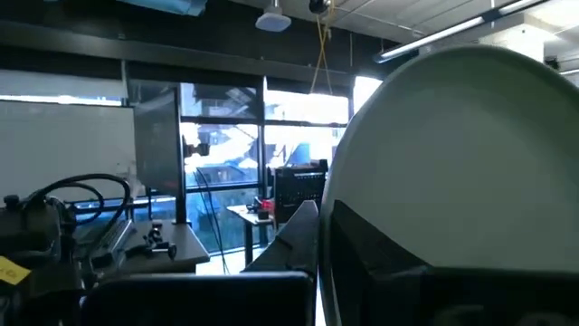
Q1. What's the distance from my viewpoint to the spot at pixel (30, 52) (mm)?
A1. 2722 millimetres

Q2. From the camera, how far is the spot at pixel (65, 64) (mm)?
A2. 2849 millimetres

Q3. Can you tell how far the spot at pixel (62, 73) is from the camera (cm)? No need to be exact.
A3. 284 centimetres

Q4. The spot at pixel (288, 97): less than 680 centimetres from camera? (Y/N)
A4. Y

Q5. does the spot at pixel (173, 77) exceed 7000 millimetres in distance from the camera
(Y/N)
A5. N

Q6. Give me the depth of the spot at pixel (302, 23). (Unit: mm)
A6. 4009 millimetres

